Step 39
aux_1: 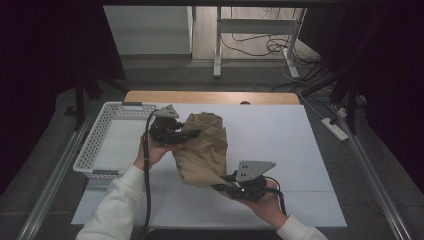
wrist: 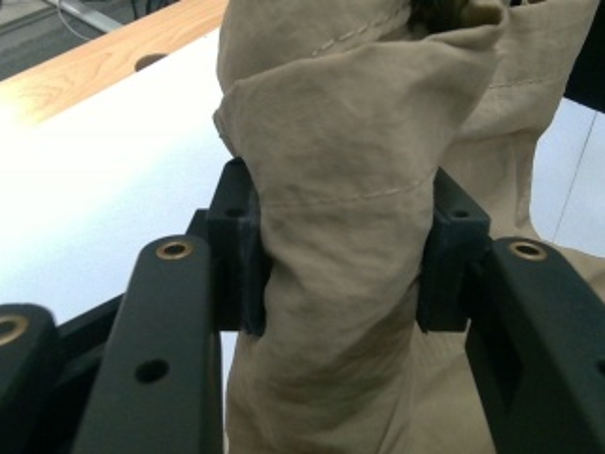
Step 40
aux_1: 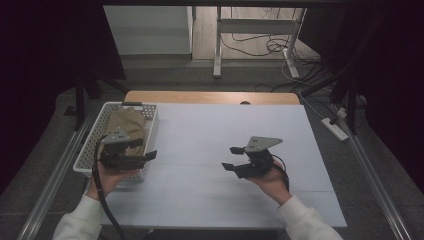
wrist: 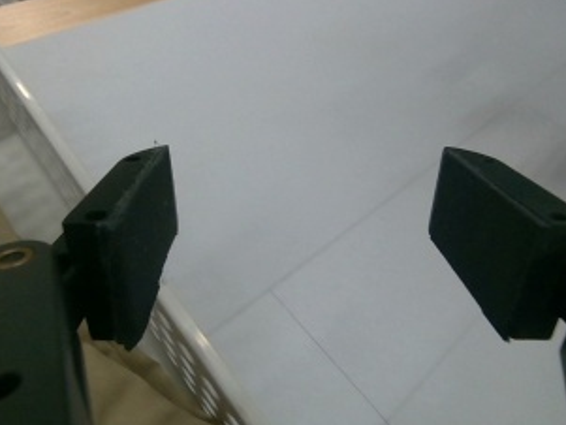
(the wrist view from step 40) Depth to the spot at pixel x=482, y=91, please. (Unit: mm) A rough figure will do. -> 377 mm
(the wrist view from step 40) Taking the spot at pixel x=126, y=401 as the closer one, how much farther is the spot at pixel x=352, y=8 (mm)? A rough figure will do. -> 252 mm
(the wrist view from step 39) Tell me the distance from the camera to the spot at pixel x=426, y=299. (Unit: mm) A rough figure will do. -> 89 mm
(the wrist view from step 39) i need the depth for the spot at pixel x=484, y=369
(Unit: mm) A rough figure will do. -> 80 mm
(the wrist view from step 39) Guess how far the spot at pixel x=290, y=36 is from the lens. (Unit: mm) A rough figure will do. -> 79 mm
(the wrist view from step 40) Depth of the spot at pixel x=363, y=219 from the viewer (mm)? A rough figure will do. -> 276 mm
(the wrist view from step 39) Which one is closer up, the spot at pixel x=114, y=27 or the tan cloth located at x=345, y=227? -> The tan cloth located at x=345, y=227
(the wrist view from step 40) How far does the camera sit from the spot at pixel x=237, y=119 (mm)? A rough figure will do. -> 315 mm
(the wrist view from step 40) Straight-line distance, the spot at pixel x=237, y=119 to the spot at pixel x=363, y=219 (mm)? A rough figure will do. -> 124 mm
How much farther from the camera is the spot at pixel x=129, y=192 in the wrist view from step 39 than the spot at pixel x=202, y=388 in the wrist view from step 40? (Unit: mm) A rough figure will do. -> 143 mm
